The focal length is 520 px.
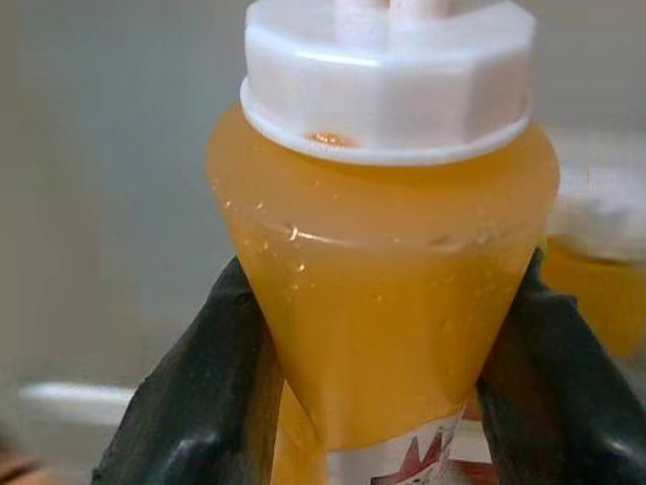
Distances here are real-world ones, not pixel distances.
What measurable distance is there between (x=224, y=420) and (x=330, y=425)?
27 millimetres

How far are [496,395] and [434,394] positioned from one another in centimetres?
1.3

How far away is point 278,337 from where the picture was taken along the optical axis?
2.78 inches

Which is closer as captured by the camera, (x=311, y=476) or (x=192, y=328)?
(x=192, y=328)

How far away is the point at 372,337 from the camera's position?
6.2 cm

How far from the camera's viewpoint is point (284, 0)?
0.066m

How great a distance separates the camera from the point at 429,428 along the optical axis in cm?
8.0

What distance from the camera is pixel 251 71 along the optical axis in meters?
0.062

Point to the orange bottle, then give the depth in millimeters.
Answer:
(385, 267), 55 millimeters

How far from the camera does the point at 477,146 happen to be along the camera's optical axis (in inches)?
2.32

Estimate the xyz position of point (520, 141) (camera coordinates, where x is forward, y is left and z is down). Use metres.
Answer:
(0.067, -0.026, -0.013)

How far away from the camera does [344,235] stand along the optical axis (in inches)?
2.16

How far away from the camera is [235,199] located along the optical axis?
6.2 cm

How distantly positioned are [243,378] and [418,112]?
1.44 inches

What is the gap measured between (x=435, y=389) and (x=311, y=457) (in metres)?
0.031

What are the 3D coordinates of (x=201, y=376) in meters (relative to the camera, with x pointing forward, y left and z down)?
(0.060, 0.014, 0.016)

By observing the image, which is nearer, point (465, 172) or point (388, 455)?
point (465, 172)
